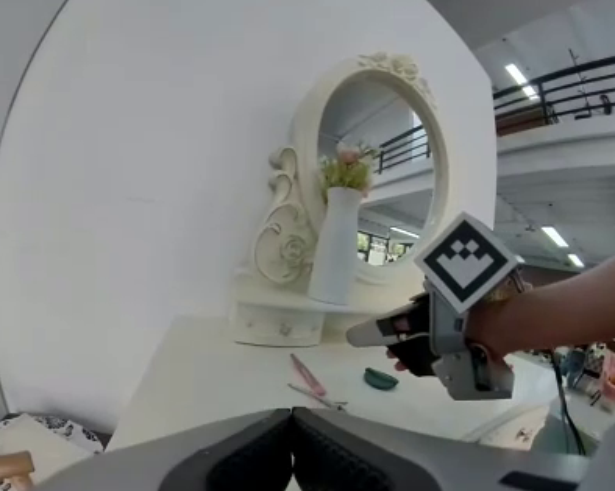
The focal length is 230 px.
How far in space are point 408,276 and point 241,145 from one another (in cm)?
56.6

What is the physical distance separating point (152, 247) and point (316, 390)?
445 millimetres

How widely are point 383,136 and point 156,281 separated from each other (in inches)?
27.92

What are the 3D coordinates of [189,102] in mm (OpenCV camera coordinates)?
(-259, -342, 487)

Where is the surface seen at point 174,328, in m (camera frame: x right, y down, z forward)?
(-0.264, 0.154, 0.400)

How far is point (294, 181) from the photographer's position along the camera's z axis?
53.8 cm

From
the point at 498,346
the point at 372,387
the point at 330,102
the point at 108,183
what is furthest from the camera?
the point at 330,102

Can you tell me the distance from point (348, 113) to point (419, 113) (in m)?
0.28

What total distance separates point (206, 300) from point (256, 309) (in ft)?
0.57

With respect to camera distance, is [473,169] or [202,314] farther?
[473,169]

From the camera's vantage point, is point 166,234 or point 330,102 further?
point 330,102

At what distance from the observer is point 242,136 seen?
530mm

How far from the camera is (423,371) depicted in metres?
0.22

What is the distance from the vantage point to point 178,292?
18.65 inches

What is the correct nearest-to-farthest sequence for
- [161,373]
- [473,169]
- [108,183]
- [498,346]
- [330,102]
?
[498,346] < [161,373] < [108,183] < [330,102] < [473,169]

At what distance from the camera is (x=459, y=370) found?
17.4 centimetres

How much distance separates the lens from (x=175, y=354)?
0.30 metres

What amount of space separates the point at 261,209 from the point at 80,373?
0.61 m

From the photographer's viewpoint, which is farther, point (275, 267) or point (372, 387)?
point (275, 267)

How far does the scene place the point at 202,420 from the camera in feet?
0.57

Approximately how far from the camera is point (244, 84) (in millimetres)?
526

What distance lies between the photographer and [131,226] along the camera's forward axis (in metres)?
0.45

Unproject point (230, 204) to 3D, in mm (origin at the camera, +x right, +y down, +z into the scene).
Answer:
(-171, -95, 522)
